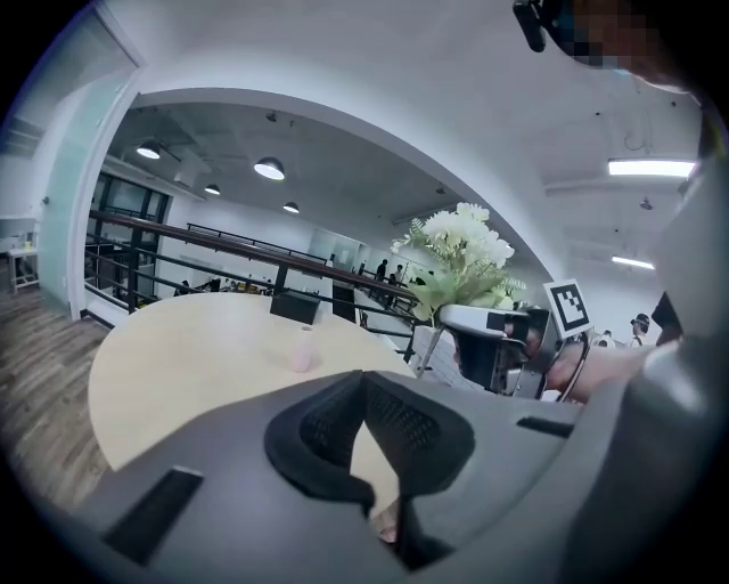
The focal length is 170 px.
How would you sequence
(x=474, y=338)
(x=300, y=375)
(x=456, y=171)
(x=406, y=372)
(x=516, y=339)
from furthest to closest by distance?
1. (x=456, y=171)
2. (x=406, y=372)
3. (x=300, y=375)
4. (x=474, y=338)
5. (x=516, y=339)

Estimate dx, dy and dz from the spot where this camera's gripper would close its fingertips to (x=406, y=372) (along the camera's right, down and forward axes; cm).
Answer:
(14.5, 25.0, 48.2)

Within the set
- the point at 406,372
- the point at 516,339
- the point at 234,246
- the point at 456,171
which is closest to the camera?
the point at 516,339

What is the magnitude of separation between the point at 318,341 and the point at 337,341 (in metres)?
0.087

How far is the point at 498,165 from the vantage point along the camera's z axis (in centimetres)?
156.6

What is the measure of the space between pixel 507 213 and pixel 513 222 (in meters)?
0.186

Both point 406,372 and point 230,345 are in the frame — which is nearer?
point 230,345

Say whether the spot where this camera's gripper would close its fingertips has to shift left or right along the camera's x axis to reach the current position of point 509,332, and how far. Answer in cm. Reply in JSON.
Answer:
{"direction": "right", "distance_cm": 15.3}

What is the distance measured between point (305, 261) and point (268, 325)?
0.655 meters

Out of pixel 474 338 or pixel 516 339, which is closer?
pixel 516 339

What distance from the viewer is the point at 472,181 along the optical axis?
4.695 ft

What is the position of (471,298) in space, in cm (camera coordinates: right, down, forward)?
(14.8, 1.1, 21.7)

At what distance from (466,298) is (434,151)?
1685 mm

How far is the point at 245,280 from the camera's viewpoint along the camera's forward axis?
1.090m

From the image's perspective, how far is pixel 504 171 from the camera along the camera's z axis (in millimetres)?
1623

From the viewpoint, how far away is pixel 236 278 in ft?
3.525

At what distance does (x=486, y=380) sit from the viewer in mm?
187

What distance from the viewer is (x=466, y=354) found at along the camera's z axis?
204 mm

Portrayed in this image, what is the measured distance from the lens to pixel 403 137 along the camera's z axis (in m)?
1.109

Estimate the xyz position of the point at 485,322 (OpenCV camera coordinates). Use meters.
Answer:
(0.136, 0.035, 0.168)

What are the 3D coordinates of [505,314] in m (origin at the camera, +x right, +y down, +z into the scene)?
(0.155, 0.026, 0.158)

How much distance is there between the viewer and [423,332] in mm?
1349

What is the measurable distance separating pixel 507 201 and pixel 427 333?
207.6 cm

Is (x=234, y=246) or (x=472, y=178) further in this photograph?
(x=472, y=178)

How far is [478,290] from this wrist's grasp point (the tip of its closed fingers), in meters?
0.192

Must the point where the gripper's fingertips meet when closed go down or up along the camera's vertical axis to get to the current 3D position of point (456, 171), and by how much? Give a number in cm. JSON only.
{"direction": "up", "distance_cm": 119.3}

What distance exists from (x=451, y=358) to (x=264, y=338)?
3.590 feet
